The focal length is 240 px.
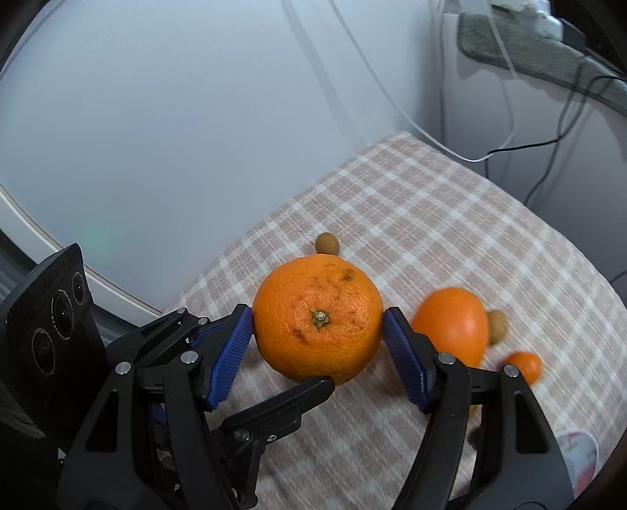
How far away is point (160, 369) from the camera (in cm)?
6.7

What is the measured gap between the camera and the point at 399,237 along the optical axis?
0.228 meters

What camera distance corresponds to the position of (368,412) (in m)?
0.149

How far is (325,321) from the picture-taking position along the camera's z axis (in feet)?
0.346

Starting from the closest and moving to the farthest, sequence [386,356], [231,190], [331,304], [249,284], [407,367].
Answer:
1. [407,367]
2. [331,304]
3. [386,356]
4. [249,284]
5. [231,190]

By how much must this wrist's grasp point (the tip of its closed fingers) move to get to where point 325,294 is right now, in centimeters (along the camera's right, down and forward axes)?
(0.4, -1.5, -1.8)

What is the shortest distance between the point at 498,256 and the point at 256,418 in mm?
230

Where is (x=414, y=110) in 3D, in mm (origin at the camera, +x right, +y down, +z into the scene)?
(173, -241, 348)

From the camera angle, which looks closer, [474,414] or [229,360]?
[229,360]

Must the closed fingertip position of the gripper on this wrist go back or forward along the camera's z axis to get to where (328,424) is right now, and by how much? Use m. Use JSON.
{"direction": "forward", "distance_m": 0.021}

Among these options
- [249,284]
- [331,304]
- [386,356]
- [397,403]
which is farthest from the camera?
[249,284]

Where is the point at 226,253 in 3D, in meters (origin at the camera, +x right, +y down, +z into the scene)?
(-0.109, 0.006, 0.281)

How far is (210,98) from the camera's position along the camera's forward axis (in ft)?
0.624

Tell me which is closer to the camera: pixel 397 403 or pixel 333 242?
pixel 397 403

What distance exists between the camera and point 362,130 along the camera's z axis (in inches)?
12.62

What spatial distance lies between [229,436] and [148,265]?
0.888 feet

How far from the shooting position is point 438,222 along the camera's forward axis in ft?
0.729

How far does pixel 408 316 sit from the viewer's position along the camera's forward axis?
0.184 metres

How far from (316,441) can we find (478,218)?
0.256m

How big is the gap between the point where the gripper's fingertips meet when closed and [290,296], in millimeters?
25

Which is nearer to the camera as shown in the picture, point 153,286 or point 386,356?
point 386,356

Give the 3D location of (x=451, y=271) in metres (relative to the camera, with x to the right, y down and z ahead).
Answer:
(0.122, 0.020, 0.192)

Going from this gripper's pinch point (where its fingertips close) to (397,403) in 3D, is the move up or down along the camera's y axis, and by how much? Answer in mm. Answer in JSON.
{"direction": "down", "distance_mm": 80}

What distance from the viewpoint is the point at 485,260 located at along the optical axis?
0.604ft

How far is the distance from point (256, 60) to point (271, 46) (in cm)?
2.2

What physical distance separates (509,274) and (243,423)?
0.758ft

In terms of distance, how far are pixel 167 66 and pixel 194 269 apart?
253 millimetres
